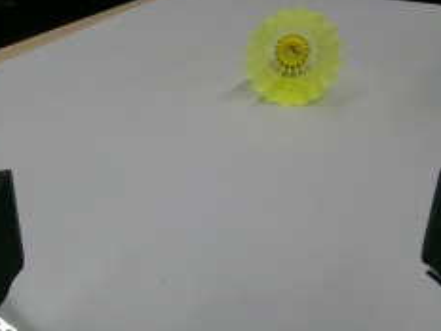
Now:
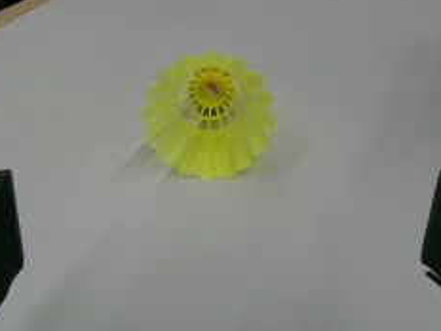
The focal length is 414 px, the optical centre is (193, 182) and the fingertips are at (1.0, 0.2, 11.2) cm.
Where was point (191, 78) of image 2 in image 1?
[279, 38]
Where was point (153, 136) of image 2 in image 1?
[250, 70]
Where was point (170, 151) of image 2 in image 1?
[259, 85]
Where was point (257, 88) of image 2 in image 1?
[330, 39]
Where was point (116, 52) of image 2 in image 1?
[211, 32]
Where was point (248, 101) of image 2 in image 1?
[321, 53]
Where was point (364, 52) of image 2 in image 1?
[417, 41]
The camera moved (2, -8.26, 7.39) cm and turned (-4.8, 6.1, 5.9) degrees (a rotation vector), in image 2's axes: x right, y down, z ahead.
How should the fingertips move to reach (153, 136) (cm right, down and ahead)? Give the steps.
In image 1: (250, 70)
Lens distortion: small
With the camera's turn undone = (250, 70) rotated by (4.8, -6.1, -5.9) degrees = (193, 30)
Disparity in y = 30 − 136 = -106 px
Pixels from centre = 30 − 182 = -152 px
Depth = (focal length × move down − pixels from centre × move ahead) ÷ disparity = (414 × (-8.26) − (-152) × 7.39) ÷ (-106) = (-3419.64 − (-1123.28)) ÷ (-106) = -2296.36 ÷ (-106) = 21.7 cm
Right of the camera = (x − centre x) × depth ÷ focal length = (153 − 193) × 21.7 ÷ 414 = -2.1 cm
Down from the camera = (y − centre y) × depth ÷ focal length = (136 − 182) × 21.7 ÷ 414 = -2.4 cm
From the fingertips = (right, down, depth) − fingertips = (-2.1, -2.4, 21.7) − (1.0, 0.2, 11.2) = (-3.1, -2.6, 10.5) cm
Between the fingers? no
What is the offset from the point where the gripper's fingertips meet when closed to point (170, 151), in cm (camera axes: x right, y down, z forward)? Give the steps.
In image 1: (259, 85)
Lens distortion: small
With the camera's turn undone = (259, 85) rotated by (4.8, -6.1, -5.9) degrees = (203, 45)
Disparity in y = 45 − 151 = -106 px
Pixels from centre = 45 − 182 = -137 px
Depth = (focal length × move down − pixels from centre × move ahead) ÷ disparity = (414 × (-8.26) − (-137) × 7.39) ÷ (-106) = (-3419.64 − (-1012.43)) ÷ (-106) = -2407.21 ÷ (-106) = 22.7 cm
Right of the camera = (x − centre x) × depth ÷ focal length = (170 − 193) × 22.7 ÷ 414 = -1.3 cm
Down from the camera = (y − centre y) × depth ÷ focal length = (151 − 182) × 22.7 ÷ 414 = -1.7 cm
From the fingertips = (right, down, depth) − fingertips = (-1.3, -1.7, 22.7) − (1.0, 0.2, 11.2) = (-2.3, -1.9, 11.5) cm
Between the fingers? no
